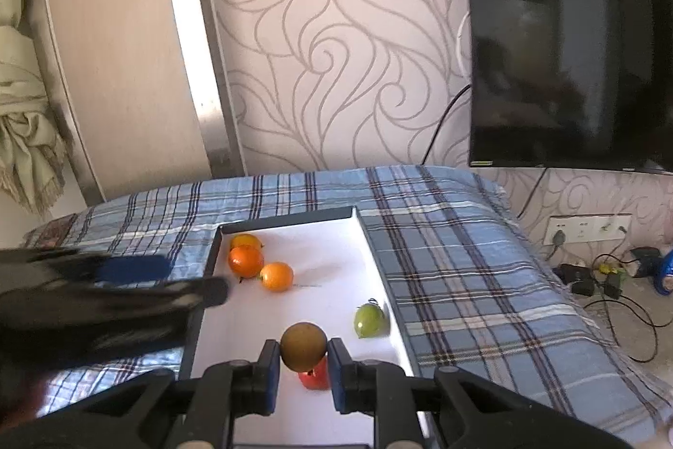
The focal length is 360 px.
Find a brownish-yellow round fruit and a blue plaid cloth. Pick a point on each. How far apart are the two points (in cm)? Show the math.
Brownish-yellow round fruit: pixel (304, 341), depth ≈ 13.4 cm
Blue plaid cloth: pixel (480, 302), depth ≈ 32.7 cm
Difference across the image ≈ 18.0 cm
Depth difference = 32.7 - 13.4 = 19.3 cm
Distance = √(difference across the image² + depth difference²) = √(18.0² + 19.3²) = 26.4 cm
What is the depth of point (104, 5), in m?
0.47
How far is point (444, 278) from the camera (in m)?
0.36
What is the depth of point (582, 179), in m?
0.68
